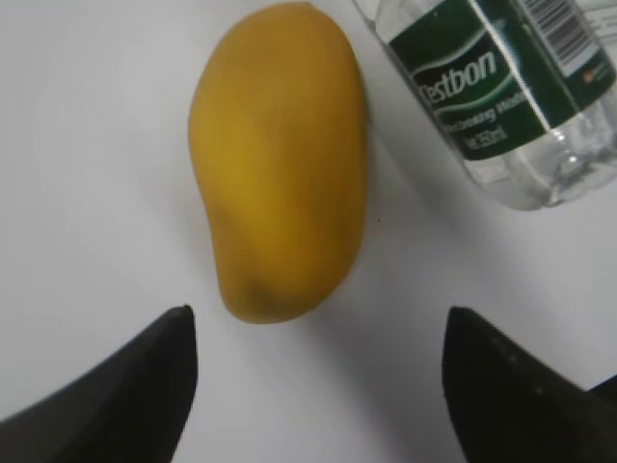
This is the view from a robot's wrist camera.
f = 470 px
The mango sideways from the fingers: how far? 1.3 cm left, approximately.
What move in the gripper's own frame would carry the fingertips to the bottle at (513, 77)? 6.1 cm right, 6.2 cm up and 5.6 cm forward to get there.
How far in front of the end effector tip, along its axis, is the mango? About 5.3 cm along the axis.
